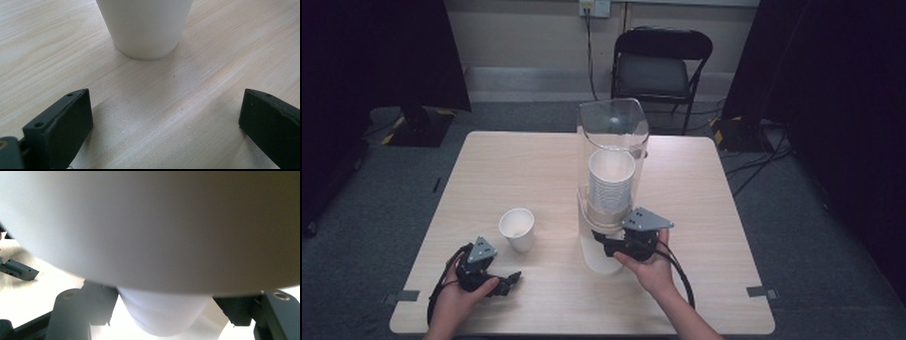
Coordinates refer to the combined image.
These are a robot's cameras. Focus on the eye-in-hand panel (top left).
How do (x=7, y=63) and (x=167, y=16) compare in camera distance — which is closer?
(x=167, y=16)

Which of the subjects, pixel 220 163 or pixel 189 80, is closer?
pixel 220 163

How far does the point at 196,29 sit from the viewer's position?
0.472 ft

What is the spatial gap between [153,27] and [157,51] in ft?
0.084

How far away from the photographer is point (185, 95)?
4.39 inches

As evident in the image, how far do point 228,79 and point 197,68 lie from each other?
0.079 feet

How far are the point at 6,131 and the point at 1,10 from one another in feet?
0.424

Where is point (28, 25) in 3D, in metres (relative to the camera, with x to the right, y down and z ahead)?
(-0.112, -0.054, 0.147)

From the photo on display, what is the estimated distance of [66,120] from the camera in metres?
0.064

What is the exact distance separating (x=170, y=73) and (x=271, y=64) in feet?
0.256

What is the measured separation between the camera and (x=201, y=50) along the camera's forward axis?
0.132 m

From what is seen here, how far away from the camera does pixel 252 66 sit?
12.2 centimetres

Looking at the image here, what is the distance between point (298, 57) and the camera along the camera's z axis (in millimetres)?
125

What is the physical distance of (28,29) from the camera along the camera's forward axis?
145 mm

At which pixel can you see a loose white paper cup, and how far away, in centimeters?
(147,24), 9.2 centimeters

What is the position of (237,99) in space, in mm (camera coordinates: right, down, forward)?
(59, 10, 109)

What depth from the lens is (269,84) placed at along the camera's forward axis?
0.114 m
